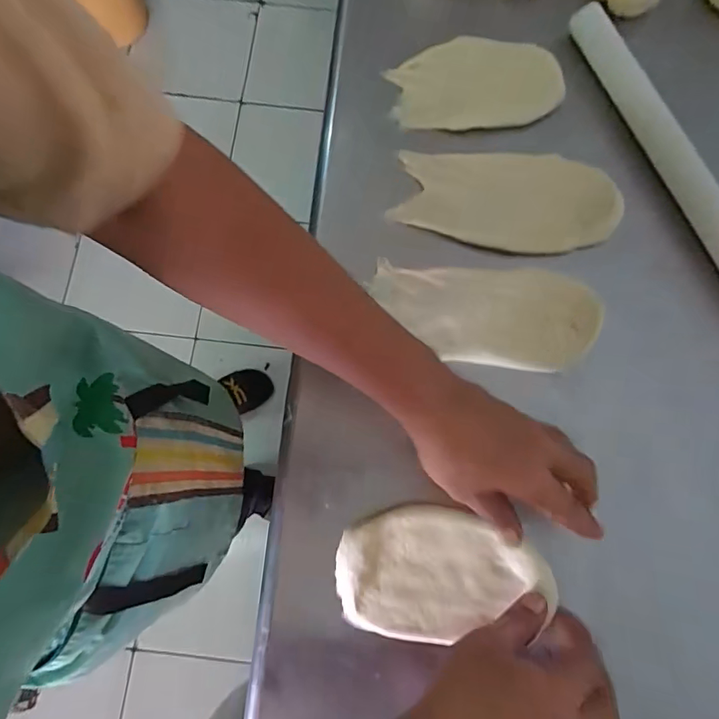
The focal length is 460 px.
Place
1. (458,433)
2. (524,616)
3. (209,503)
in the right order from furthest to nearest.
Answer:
1. (209,503)
2. (524,616)
3. (458,433)

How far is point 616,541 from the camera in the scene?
1.758ft

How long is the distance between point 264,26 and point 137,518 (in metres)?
1.853

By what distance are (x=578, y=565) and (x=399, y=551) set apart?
0.306m

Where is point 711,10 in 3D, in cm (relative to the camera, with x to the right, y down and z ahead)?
(41.1, -40.7, 54.2)

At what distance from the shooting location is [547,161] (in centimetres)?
43.9

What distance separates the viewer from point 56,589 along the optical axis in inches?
9.17

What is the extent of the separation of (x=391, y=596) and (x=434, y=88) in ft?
1.547

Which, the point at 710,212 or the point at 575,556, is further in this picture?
the point at 575,556

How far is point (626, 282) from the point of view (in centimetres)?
50.2

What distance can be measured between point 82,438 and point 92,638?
0.240 meters

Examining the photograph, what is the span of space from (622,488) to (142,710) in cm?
92.7

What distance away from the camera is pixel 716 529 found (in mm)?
494

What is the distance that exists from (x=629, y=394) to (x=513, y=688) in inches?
14.74

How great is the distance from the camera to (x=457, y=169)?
1.459ft

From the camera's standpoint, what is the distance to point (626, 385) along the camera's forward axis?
1.743 feet

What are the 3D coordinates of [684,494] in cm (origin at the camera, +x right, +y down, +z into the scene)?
(36.0, 15.0, 51.4)

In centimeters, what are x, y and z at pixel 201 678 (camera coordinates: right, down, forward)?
(-31.5, 63.4, 92.4)

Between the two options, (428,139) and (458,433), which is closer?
(458,433)

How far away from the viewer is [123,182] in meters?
0.215

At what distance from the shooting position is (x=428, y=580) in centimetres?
35.5

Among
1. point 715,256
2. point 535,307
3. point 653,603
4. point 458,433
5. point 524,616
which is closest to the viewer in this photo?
point 458,433

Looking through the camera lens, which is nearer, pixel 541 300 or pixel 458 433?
pixel 458 433
